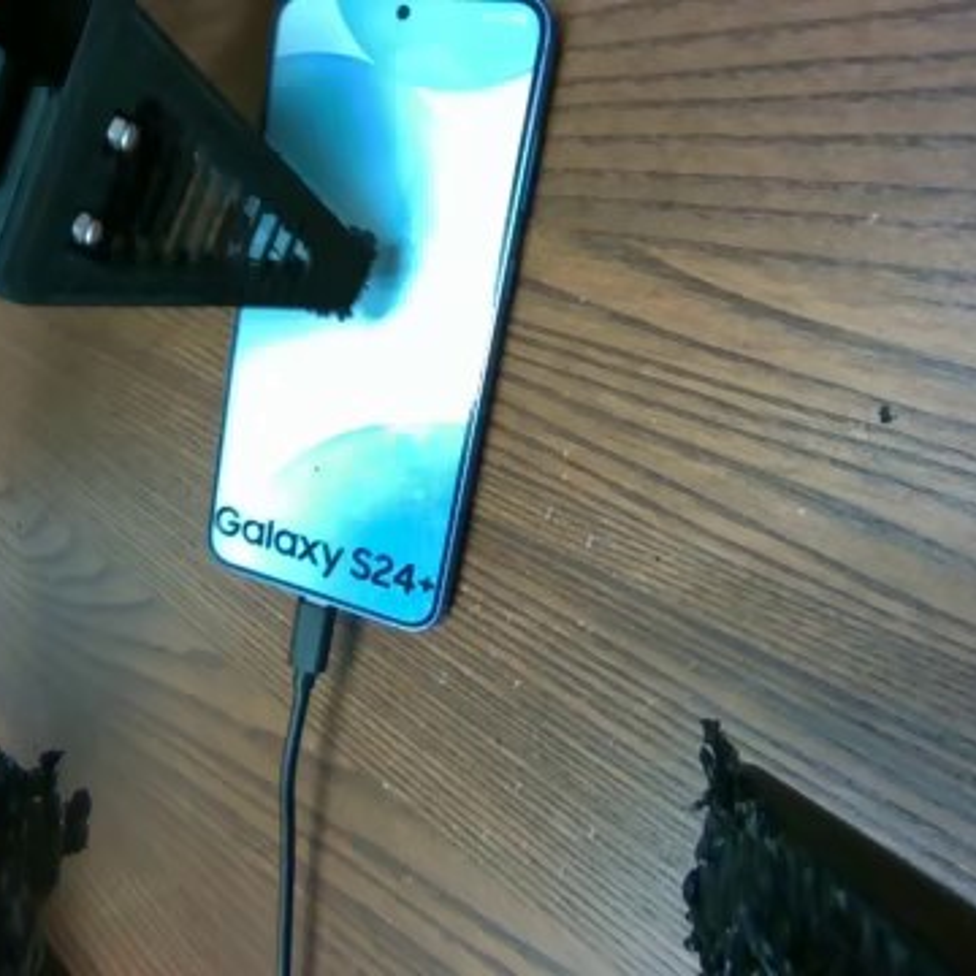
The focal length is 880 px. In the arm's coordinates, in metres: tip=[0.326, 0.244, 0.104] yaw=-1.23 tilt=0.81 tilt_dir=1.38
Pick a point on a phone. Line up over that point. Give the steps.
Phone: pixel (410, 79)
Where the gripper would land: (764, 637)
Gap right in the image ≈ -0.085 m
Gap up in the image ≈ 0.130 m
Image right, in the arm's axes = (cos(yaw), sin(yaw)) = (cos(-1.23), sin(-1.23)) = (0.334, -0.942)
Image up, in the arm's axes = (-sin(yaw), cos(yaw)) = (0.942, 0.334)
Move = gap right · image right + gap up · image up = -0.085 · (0.334, -0.942) + 0.130 · (0.942, 0.334) = (0.094, 0.123) m
New position = tip + move = (0.326, 0.244) + (0.094, 0.123) = (0.420, 0.367) m
Distance to move = √(0.094² + 0.123²) = 0.155 m
Lined up to begin with (within 0.02 m)? 0.155 ≥ 0.02, so no
